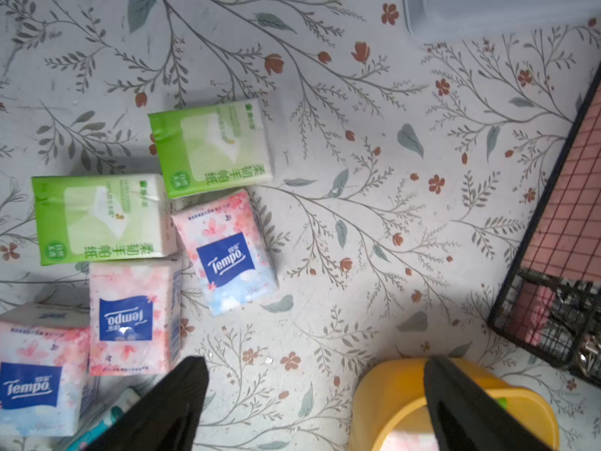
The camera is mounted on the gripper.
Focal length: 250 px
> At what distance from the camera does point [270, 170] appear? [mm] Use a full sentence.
Point [270, 170] has a depth from the camera of 181 mm.
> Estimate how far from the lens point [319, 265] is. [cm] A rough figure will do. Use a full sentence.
In this image, the depth of point [319, 265] is roughly 22 cm.
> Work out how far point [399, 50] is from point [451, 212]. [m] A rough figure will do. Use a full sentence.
As the crow flies, point [399, 50] to point [451, 212] is 0.14 m.
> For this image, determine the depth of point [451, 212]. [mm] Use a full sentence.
Point [451, 212] appears at a camera distance of 234 mm.
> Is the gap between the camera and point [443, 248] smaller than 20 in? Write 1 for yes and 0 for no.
1
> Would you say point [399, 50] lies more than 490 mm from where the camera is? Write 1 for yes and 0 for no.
0
